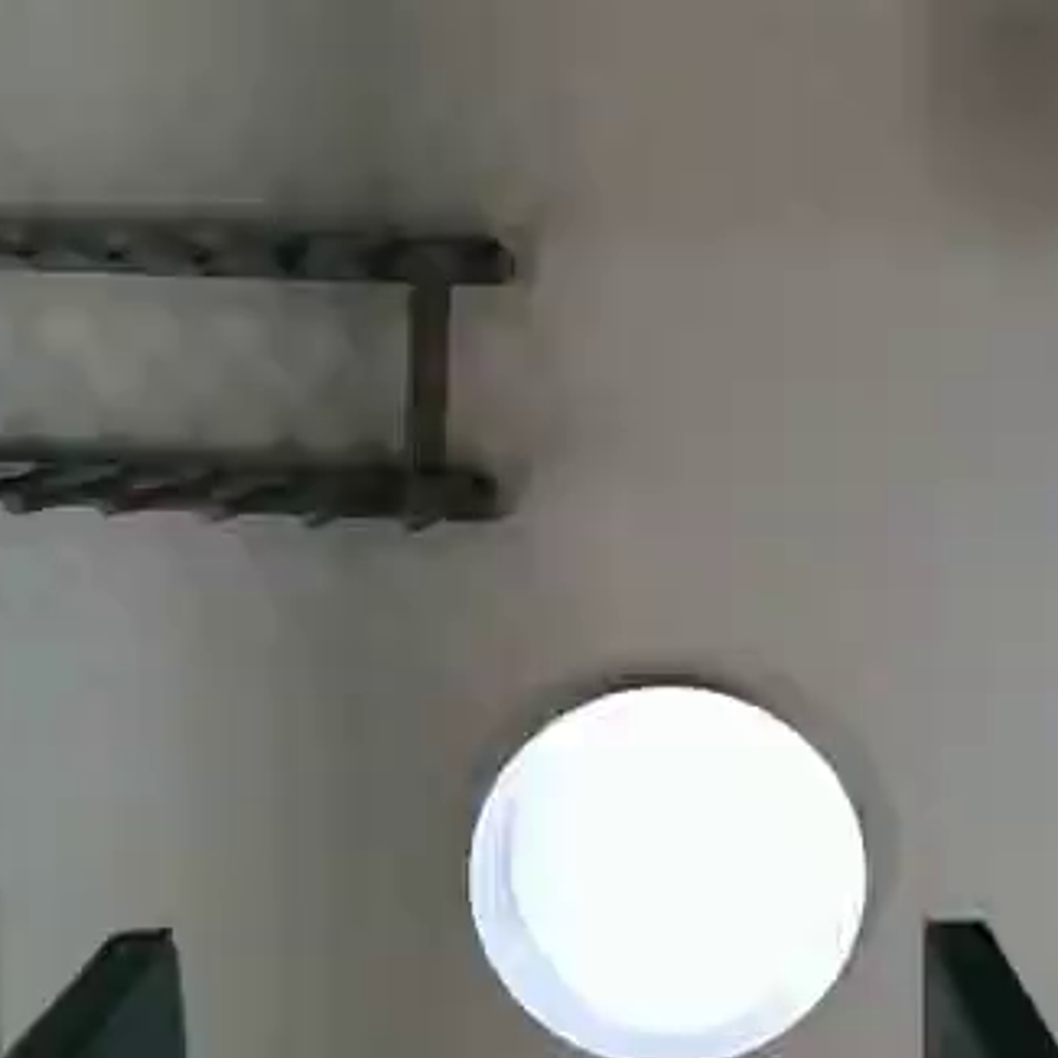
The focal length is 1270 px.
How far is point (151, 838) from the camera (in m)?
0.61
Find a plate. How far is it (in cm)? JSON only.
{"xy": [665, 874], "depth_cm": 60.4}
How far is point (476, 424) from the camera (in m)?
0.58
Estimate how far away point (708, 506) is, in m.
0.59
